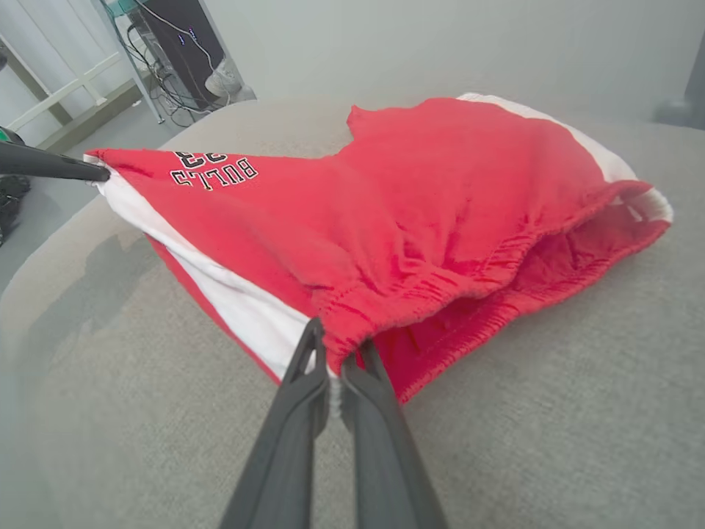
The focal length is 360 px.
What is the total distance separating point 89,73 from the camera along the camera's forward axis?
2012 mm

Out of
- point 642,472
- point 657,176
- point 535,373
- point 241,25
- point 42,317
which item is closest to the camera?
point 642,472

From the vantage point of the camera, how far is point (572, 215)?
0.624 ft

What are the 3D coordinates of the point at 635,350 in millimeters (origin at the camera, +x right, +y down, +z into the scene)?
(128, 39, 165)

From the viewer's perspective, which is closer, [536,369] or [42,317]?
[536,369]

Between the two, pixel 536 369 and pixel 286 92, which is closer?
pixel 536 369

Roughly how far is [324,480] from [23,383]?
31.1 centimetres

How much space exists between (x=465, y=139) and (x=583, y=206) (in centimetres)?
10.2

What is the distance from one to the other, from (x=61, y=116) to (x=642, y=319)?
8.928ft

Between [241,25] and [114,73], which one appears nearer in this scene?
[241,25]

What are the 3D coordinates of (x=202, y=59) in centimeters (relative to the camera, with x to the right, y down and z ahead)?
(-58.6, -80.0, 142.8)

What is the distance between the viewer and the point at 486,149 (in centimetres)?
25.1

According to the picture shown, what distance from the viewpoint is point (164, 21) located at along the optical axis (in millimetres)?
1334

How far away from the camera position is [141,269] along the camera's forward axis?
33.6 centimetres

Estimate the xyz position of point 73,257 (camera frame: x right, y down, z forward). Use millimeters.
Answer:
(-331, -9, 408)

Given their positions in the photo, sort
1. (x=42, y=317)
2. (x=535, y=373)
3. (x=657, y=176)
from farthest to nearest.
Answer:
(x=42, y=317)
(x=657, y=176)
(x=535, y=373)

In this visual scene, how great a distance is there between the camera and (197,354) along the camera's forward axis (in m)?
0.242

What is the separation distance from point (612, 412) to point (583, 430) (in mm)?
14

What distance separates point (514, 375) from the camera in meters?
0.175

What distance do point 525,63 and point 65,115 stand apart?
246.1 cm

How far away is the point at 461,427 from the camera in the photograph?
166 mm

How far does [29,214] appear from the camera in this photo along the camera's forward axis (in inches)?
62.60

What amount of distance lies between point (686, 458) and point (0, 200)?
2.202 metres
